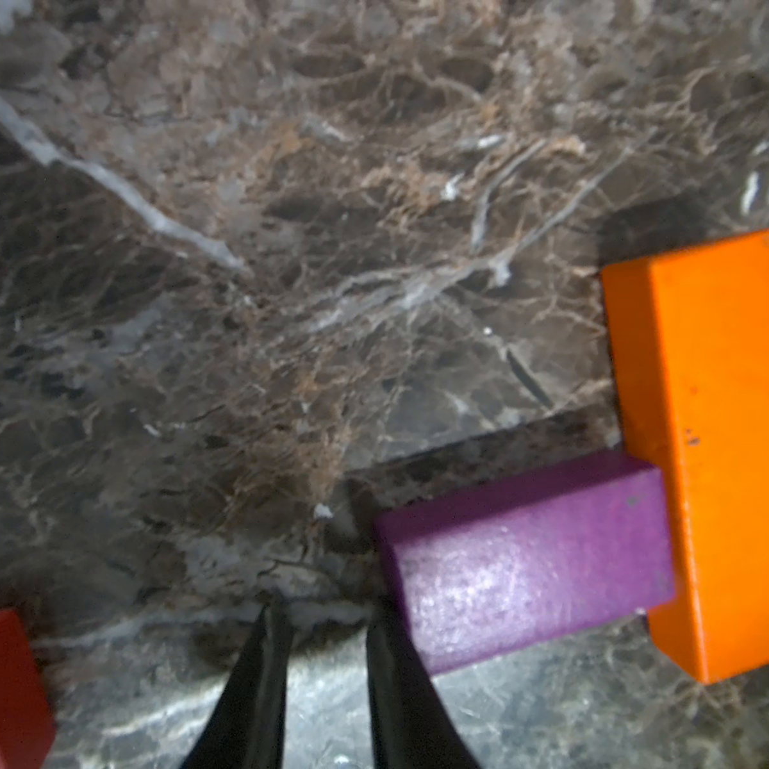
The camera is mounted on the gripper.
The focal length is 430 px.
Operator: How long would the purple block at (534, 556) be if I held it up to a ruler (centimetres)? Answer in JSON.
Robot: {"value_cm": 5.9}
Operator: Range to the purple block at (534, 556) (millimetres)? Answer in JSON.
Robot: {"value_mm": 87}
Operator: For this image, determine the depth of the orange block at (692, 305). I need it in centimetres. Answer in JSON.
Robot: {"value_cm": 8.5}
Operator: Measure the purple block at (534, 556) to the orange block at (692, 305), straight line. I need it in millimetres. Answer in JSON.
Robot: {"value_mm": 56}
